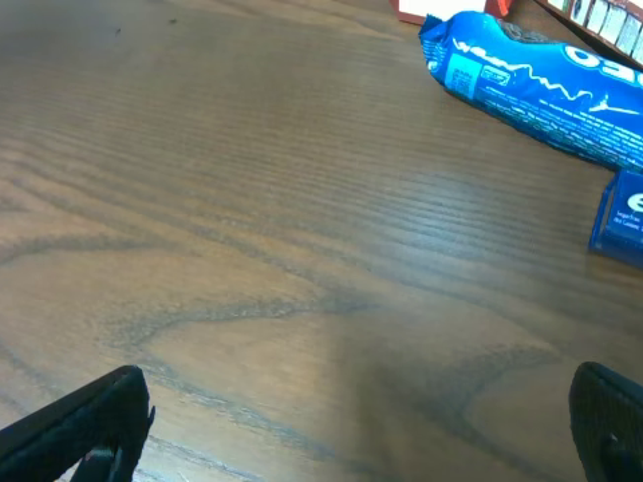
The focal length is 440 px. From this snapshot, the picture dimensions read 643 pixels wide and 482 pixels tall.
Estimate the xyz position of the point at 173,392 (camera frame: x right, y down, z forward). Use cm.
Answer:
(-6.1, 6.3, 18.6)

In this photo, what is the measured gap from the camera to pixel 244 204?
228mm

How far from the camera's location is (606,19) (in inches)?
8.85

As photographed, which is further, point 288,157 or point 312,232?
point 288,157

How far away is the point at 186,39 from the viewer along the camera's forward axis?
29.7cm

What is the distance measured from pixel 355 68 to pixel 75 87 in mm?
178

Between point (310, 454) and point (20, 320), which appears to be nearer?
point (310, 454)

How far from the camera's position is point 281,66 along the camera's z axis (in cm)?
27.5

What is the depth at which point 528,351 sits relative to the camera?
0.578 ft

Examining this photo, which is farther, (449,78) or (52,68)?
(52,68)

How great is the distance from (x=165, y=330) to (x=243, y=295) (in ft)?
0.122

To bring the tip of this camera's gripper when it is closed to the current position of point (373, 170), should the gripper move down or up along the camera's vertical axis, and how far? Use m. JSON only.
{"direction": "up", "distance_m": 0.072}

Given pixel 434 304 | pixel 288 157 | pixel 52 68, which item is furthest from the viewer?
pixel 52 68

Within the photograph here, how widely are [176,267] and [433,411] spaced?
13.4cm

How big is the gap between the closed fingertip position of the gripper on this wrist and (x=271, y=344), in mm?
101

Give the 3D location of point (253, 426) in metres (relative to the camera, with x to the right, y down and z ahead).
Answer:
(-0.027, 0.074, 0.176)

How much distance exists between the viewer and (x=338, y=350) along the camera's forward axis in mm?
186

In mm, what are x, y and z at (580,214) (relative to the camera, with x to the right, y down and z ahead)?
(127, -13, 203)

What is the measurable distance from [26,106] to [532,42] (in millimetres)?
296

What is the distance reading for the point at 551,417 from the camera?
0.163m

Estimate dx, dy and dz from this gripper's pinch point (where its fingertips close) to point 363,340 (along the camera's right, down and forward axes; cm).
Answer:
(1.2, 0.8, 9.2)

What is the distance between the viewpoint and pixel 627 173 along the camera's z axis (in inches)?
7.27

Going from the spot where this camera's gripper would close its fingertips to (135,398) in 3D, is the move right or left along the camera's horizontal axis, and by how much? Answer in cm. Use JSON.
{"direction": "left", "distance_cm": 4.6}

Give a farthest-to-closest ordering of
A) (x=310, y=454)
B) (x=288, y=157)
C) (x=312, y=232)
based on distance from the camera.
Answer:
1. (x=288, y=157)
2. (x=312, y=232)
3. (x=310, y=454)

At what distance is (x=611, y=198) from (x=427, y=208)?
82 millimetres

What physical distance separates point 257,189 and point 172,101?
0.090 metres

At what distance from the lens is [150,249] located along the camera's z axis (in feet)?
0.724
